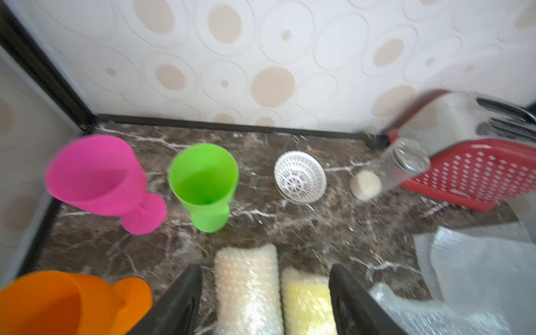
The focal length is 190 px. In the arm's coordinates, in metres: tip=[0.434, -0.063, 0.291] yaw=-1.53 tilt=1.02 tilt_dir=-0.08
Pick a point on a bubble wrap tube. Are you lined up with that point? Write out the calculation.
Bubble wrap tube: pixel (246, 268)
Spot straight below the gripper: (240, 283)
Gap right in the picture ≈ 0.008 m
Gap up in the picture ≈ 0.018 m
Picture right, in the arm's axes = (cos(yaw), sin(yaw)) = (cos(-1.53), sin(-1.53)) = (0.041, -0.999)
Picture up, in the arm's axes = (-sin(yaw), cos(yaw)) = (0.999, 0.041)
Move = gap right × picture right + gap up × picture up = 0.008 × (0.041, -0.999) + 0.018 × (0.999, 0.041) = (0.018, -0.007) m
New position = tip + move = (0.434, -0.063) + (0.018, -0.007) = (0.452, -0.070) m
Length of the move = √(0.018² + (-0.007)²) = 0.019 m
Lined up (within 0.02 m)? 0.019 < 0.02, so yes
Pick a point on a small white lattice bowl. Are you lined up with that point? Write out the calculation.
Small white lattice bowl: pixel (298, 171)
Spot straight below the gripper: (240, 283)
Gap right in the picture ≈ 0.127 m
Gap up in the picture ≈ 0.212 m
Picture right, in the arm's axes = (cos(yaw), sin(yaw)) = (cos(-1.53), sin(-1.53)) = (0.041, -0.999)
Picture up, in the arm's axes = (-sin(yaw), cos(yaw)) = (0.999, 0.041)
Move = gap right × picture right + gap up × picture up = 0.127 × (0.041, -0.999) + 0.212 × (0.999, 0.041) = (0.217, -0.118) m
New position = tip + move = (0.434, -0.063) + (0.217, -0.118) = (0.651, -0.181) m
Length of the move = √(0.217² + (-0.118)²) = 0.247 m
Lined up (within 0.02 m)? 0.247 ≥ 0.02, so no
